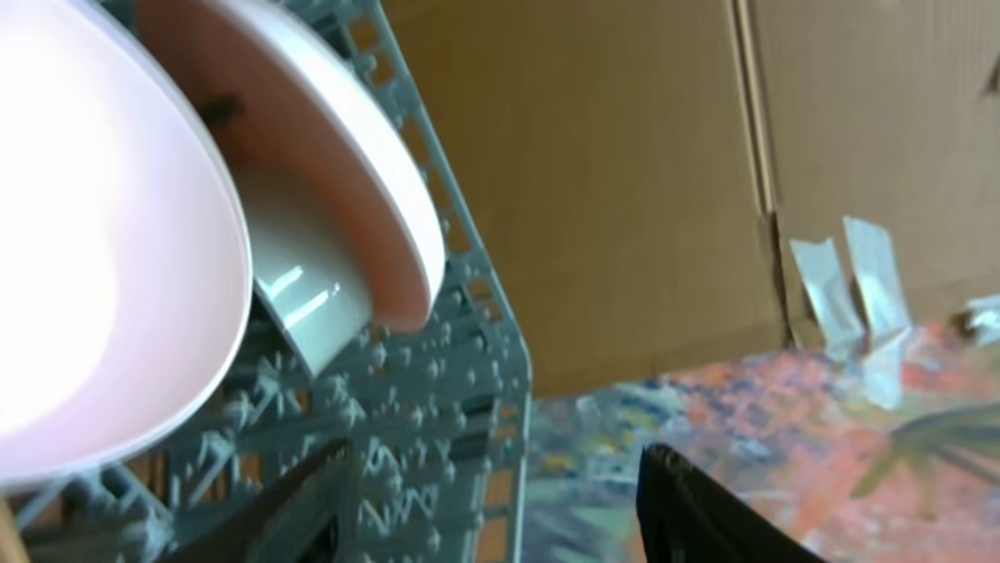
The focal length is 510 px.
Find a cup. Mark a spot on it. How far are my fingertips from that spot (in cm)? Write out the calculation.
Where the fingertips would meet: at (496, 462), depth ≈ 9.5 cm
Cup: at (310, 286), depth ≈ 22.4 cm
Ahead = object depth - fingertip depth = 22.4 - 9.5 = 12.9 cm
Right of the fingertips ≈ -8.4 cm
Down from the fingertips ≈ -3.2 cm
Distance = sqrt(ahead^2 + right^2 + down^2) = sqrt(12.9^2 + (-8.4)^2 + (-3.2)^2) = 15.7 cm
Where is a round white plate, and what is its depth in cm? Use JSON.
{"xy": [99, 391], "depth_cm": 13.2}
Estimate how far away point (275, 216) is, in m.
0.219
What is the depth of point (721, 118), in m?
0.622
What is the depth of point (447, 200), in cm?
53.2
